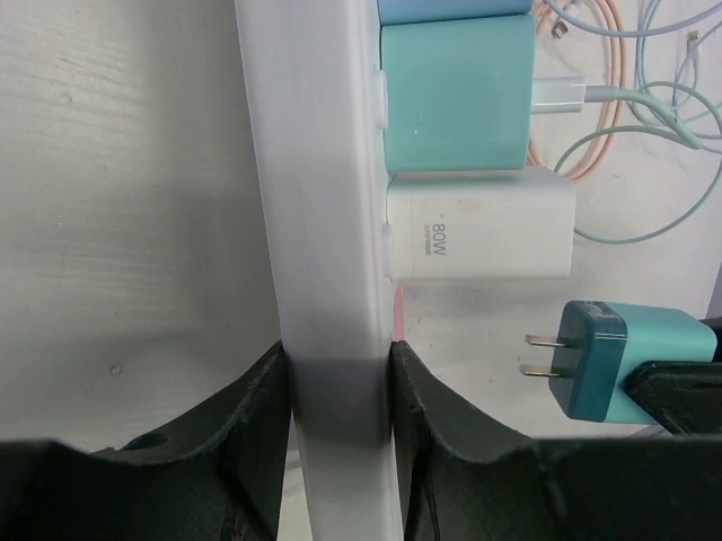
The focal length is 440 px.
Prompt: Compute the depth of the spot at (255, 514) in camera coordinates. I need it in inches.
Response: 3.4 in.

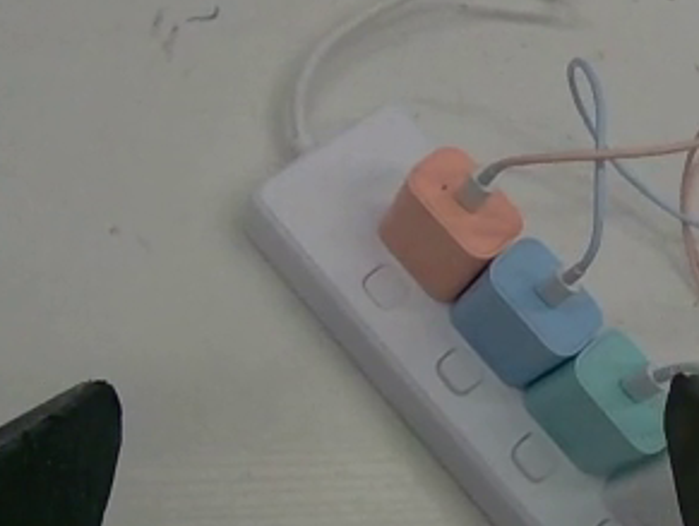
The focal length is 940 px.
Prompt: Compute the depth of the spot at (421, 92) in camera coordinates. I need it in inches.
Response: 16.8 in.

